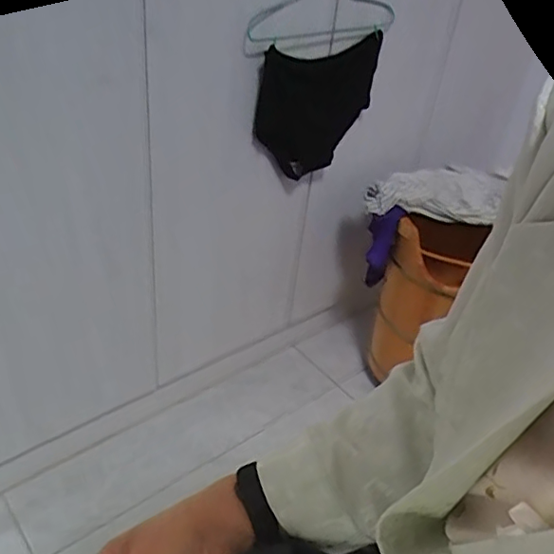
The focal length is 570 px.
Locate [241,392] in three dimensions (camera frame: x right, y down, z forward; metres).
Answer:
(-0.093, 0.301, 1.496)

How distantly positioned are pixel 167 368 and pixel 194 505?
0.957 meters

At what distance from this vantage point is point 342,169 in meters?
1.199

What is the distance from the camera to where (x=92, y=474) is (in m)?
1.294

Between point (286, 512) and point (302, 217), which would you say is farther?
point (302, 217)

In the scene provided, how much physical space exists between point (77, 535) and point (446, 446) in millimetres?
1113

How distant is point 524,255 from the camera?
0.829ft

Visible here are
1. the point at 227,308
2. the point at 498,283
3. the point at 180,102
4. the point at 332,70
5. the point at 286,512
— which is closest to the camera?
the point at 498,283

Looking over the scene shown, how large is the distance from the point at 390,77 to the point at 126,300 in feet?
2.288

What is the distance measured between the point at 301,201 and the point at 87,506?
80.6 cm

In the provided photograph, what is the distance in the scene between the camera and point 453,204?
3.808ft

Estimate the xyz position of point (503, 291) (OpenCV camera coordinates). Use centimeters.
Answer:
(10.5, 0.7, 26.5)

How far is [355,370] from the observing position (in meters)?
1.553

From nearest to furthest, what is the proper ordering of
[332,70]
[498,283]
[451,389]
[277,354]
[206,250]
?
[498,283], [451,389], [332,70], [206,250], [277,354]

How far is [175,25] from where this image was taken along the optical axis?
80.4cm

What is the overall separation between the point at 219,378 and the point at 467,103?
2.987ft

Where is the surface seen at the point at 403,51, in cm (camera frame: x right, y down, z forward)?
(24.7, -44.0, 111.7)

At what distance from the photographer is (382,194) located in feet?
3.802

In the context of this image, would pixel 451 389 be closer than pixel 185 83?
Yes

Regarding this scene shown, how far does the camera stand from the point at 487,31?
1.253 metres

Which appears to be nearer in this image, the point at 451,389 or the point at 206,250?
the point at 451,389

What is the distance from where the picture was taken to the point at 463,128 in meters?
1.390

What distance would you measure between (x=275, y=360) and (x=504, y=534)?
4.336 ft
